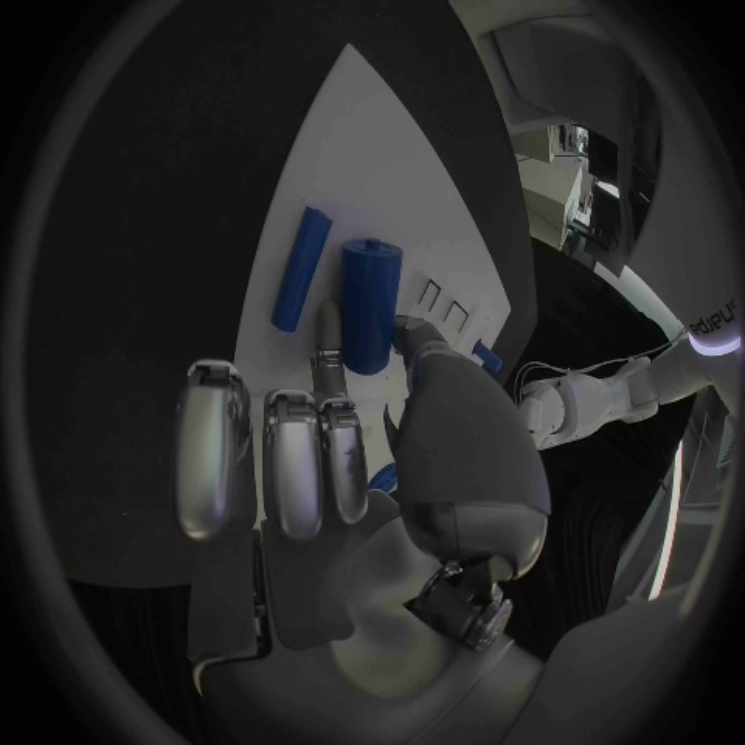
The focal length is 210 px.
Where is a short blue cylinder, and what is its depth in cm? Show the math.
Pixel: (368, 303)
Endpoints: (340, 304), (394, 308)
Apparent size = √((394 − 340)² + (308 − 304)²) = 54 px
Actual size ≈ 3.0 cm
Depth = focal length × actual size / apparent size = 210 × 3.0 / 54 = 11.7 cm
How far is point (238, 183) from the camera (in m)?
0.068
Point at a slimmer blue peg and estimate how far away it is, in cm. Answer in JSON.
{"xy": [303, 267], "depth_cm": 9.1}
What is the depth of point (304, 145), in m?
0.072
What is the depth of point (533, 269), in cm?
32.1
